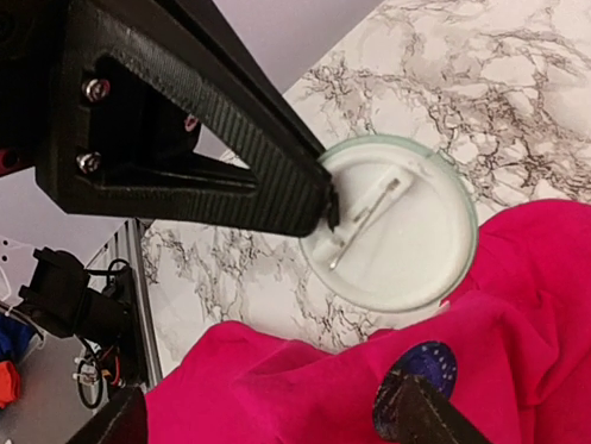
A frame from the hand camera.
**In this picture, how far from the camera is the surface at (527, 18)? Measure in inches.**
Estimated at 13.3 inches.

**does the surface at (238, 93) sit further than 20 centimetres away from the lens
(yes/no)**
no

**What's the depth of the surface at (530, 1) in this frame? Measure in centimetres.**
34.3 centimetres.

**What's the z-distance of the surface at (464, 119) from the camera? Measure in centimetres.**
That's 33.4 centimetres.

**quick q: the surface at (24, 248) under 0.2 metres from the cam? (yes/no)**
no

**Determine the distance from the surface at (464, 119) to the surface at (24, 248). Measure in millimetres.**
That's roughly 458 millimetres.

